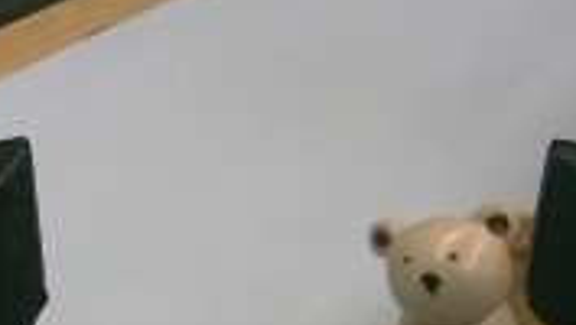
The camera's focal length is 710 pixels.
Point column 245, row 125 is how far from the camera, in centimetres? Around 38.2 cm.
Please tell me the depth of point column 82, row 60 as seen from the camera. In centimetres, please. Roughly 43.8 cm.
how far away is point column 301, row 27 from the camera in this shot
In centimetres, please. Estimated at 47.5 cm.
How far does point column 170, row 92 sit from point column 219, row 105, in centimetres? It's about 3.2 cm.
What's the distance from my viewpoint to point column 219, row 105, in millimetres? Somewhere near 398 mm.
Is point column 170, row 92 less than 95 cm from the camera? yes
